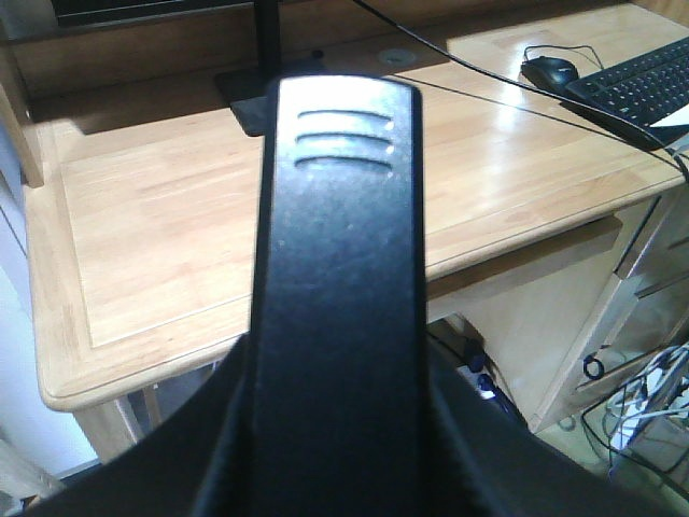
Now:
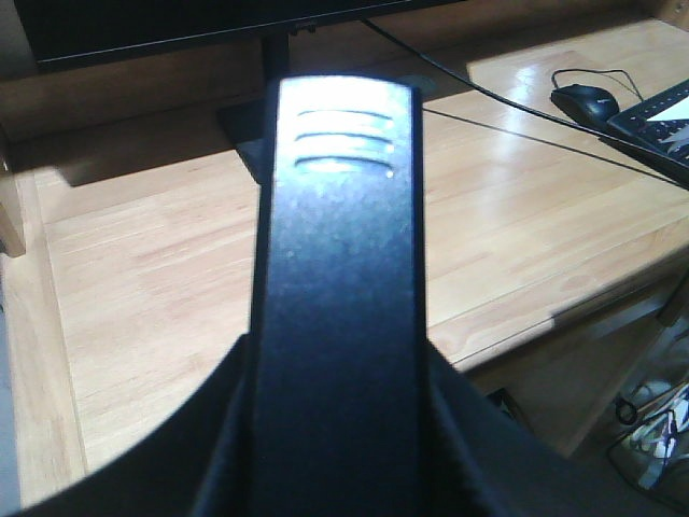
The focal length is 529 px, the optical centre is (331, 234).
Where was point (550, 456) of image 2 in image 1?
on the gripper
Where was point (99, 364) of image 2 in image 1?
[104, 268]
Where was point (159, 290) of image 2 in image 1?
[157, 215]
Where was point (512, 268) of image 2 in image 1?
[464, 205]
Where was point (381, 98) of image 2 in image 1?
moved
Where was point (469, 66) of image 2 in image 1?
[450, 41]
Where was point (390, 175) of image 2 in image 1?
moved
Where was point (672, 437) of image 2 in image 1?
[643, 400]
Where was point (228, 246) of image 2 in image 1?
[218, 183]
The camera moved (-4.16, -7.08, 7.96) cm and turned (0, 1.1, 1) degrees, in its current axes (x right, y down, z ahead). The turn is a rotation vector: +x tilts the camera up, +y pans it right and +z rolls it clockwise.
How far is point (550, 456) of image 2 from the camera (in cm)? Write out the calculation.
In image 1: it moves with the camera, so can't triangulate
Depth ≈ 7.9 cm
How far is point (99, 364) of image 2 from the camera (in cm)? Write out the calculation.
In image 1: (104, 268)
Lens distortion: small
Corrected for the turn = (104, 268) rotated by (0, -1.1, -1) degrees = (93, 272)
Disparity in y = 272 - 364 = -92 px
Pixels from centre = 272 - 234 = 38 px
Depth = (focal length · move down - pixels from centre · move ahead) / disparity = (529 · (-7.08) - 38 · 7.96) / (-92) = (-3745.32 - 302.48) / (-92) = -4047.8 / (-92) = 44.0 cm
